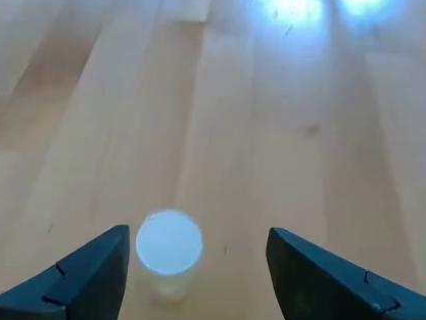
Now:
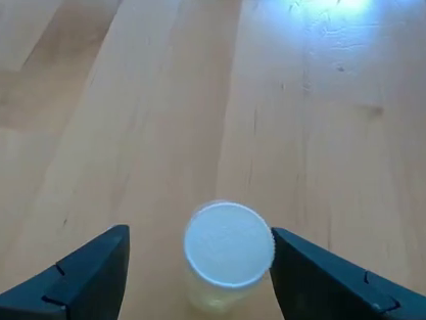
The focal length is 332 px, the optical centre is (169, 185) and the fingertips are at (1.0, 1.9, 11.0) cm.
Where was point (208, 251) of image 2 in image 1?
[153, 249]
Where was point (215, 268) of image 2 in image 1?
[160, 262]
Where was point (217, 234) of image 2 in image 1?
[157, 237]
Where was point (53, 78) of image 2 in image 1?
[38, 103]
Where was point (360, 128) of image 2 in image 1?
[297, 146]
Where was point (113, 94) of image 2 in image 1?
[91, 118]
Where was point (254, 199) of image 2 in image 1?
[206, 209]
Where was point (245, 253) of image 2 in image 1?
[177, 250]
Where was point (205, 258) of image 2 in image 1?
[152, 255]
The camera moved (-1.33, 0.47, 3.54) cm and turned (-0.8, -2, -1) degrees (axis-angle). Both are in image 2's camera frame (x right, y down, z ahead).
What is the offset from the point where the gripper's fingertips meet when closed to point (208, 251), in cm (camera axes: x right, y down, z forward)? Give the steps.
In image 1: (153, 249)
Lens distortion: small
With the camera's turn undone = (153, 249) rotated by (0.8, 2, 1) degrees = (164, 244)
Disparity in x = 164 - 208 = -44 px
Pixels from centre = 164 - 169 = -5 px
Depth = (focal length * move right - pixels from centre * move ahead) / disparity = (332 * (-1.33) - (-5) * 3.54) / (-44) = (-441.56 - (-17.7)) / (-44) = -423.86 / (-44) = 9.6 cm
Right of the camera = (x - centre x) * depth / focal length = (208 - 169) * 9.6 / 332 = 1.1 cm
Down from the camera = (y - centre y) * depth / focal length = (251 - 185) * 9.6 / 332 = 1.9 cm
From the fingertips = (right, down, depth) - fingertips = (1.1, 1.9, 9.6) - (1.0, 1.9, 11.0) = (0.1, 0.0, -1.4) cm
If I closed now, would that point be between the fingertips? yes
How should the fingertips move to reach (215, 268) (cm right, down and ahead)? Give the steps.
In image 1: (160, 262)
Lens distortion: small
With the camera's turn undone = (160, 262) rotated by (0.8, 2, 1) degrees = (170, 257)
Disparity in x = 170 - 215 = -45 px
Pixels from centre = 170 - 169 = 1 px
Depth = (focal length * move right - pixels from centre * move ahead) / disparity = (332 * (-1.33) - 1 * 3.54) / (-45) = (-441.56 - 3.54) / (-45) = -445.1 / (-45) = 9.9 cm
Right of the camera = (x - centre x) * depth / focal length = (215 - 169) * 9.9 / 332 = 1.4 cm
Down from the camera = (y - centre y) * depth / focal length = (268 - 185) * 9.9 / 332 = 2.5 cm
From the fingertips = (right, down, depth) - fingertips = (1.4, 2.5, 9.9) - (1.0, 1.9, 11.0) = (0.4, 0.6, -1.1) cm
If I closed now, would that point be between the fingertips? yes
